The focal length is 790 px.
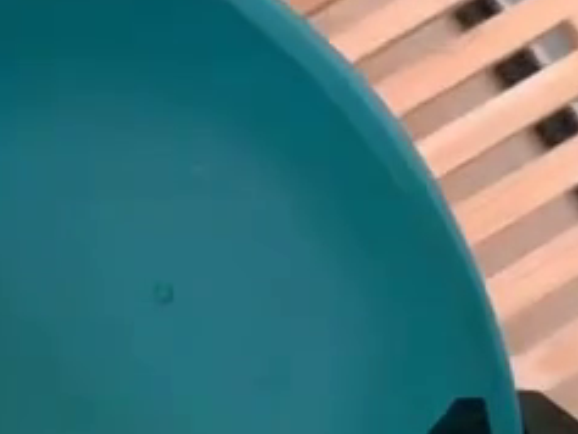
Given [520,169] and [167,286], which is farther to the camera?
[520,169]

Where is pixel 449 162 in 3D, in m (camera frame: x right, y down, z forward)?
(0.054, -0.018, 0.261)

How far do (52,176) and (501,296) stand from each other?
6.14 inches

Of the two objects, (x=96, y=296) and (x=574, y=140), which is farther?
(x=574, y=140)

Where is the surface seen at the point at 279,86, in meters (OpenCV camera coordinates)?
(-0.001, -0.016, 0.104)

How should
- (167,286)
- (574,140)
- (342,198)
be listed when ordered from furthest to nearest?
(574,140) > (167,286) > (342,198)

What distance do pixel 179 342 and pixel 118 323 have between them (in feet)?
0.036

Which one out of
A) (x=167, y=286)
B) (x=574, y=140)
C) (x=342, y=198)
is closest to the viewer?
(x=342, y=198)

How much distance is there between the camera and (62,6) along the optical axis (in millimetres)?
111

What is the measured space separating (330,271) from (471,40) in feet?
0.588

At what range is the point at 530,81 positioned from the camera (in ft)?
0.865

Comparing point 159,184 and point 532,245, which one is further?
point 532,245

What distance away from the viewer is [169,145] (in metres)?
0.122

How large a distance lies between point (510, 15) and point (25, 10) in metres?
0.196

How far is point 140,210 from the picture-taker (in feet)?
0.425

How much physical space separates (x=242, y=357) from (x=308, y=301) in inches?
0.69

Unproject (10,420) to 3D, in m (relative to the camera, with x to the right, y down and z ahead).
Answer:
(-0.048, 0.036, 0.146)

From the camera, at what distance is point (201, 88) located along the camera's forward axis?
11.2 centimetres

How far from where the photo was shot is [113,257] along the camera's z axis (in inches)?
5.30

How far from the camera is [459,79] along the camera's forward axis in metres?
0.270

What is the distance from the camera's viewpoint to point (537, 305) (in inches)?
9.71

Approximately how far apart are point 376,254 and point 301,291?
0.056 ft

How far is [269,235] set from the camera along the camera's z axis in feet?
0.396
